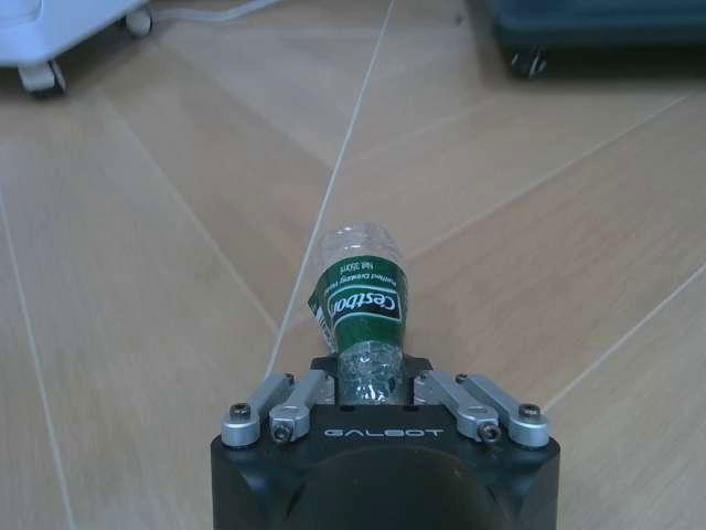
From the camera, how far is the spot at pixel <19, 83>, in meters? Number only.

0.633

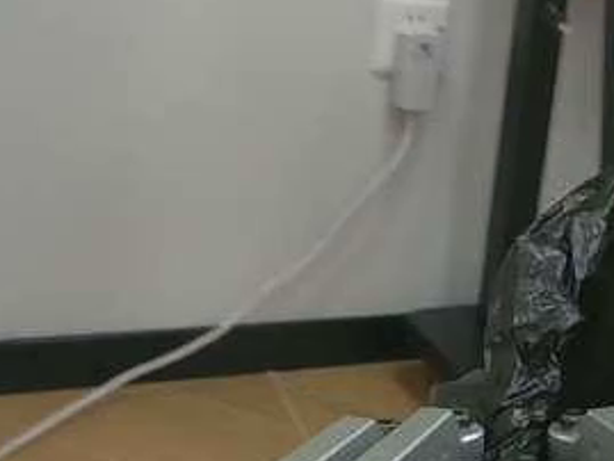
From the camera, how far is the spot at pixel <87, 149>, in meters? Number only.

0.944

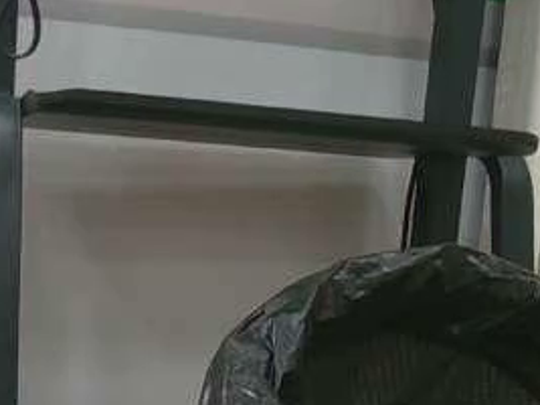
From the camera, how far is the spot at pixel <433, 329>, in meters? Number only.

0.273

